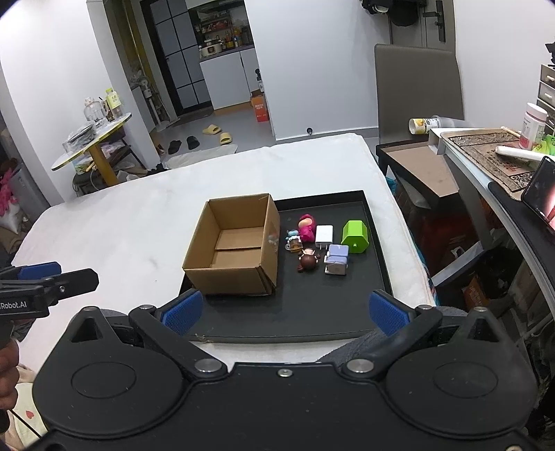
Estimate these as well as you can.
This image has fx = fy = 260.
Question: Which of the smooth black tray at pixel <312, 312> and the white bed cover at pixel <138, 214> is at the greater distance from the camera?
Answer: the white bed cover

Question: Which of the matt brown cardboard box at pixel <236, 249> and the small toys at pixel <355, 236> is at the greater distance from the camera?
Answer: the matt brown cardboard box

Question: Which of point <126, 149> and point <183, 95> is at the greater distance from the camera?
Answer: point <183, 95>

